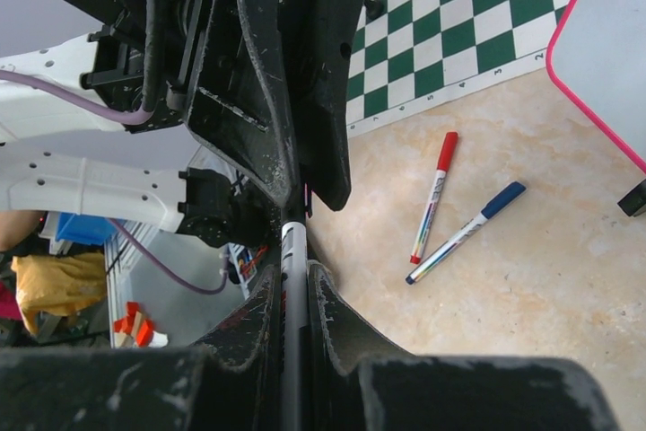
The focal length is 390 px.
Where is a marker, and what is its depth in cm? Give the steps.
Position in the image: (503, 197)
Endpoints: (406, 281), (520, 184)
Size in pixels = sqrt((520 - 406)^2 + (281 - 184)^2) = 150 px
Actual size: about 14.0 cm
Distance from the camera = focal length * actual size / size in pixels = 390 * 14.0 / 150 = 36.4 cm
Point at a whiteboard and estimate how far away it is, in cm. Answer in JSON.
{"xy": [619, 47], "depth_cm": 26.8}
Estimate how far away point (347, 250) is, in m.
0.47
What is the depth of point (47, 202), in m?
0.44
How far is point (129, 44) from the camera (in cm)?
25.3
